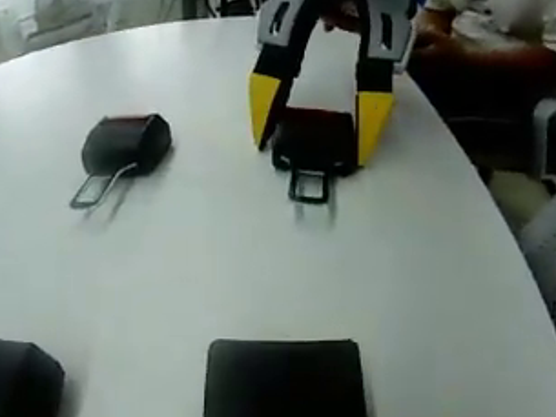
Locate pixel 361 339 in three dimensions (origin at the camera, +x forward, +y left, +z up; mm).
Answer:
(150, -35, -53)

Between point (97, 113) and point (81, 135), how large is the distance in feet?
0.128

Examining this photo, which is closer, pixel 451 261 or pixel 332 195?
pixel 451 261

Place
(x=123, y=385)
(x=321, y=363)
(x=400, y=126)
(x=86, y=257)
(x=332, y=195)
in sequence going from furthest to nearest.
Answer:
(x=400, y=126), (x=332, y=195), (x=86, y=257), (x=123, y=385), (x=321, y=363)

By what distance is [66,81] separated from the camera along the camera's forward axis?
403 millimetres

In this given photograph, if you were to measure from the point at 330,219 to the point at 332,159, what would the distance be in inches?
1.67

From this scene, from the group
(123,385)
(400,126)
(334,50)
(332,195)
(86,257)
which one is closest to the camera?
(123,385)

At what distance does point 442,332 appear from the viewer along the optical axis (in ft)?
0.500

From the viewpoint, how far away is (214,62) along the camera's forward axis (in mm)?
400

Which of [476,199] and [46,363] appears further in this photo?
[476,199]

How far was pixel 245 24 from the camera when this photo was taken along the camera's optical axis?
1.783ft

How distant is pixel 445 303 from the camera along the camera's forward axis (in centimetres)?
16.4

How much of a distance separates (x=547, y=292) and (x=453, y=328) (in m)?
0.088

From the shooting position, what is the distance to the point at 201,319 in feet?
0.513

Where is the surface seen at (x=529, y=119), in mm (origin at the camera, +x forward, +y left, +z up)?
(755, -582, 239)

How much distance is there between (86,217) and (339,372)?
175 millimetres

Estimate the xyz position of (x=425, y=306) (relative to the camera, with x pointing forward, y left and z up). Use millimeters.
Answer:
(163, -68, -43)

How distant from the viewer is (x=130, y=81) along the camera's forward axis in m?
0.372

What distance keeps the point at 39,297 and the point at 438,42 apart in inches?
37.26

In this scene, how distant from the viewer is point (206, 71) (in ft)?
1.236

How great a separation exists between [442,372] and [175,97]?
30.0 cm

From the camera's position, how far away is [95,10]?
6.418 ft

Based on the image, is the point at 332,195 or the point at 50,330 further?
the point at 332,195
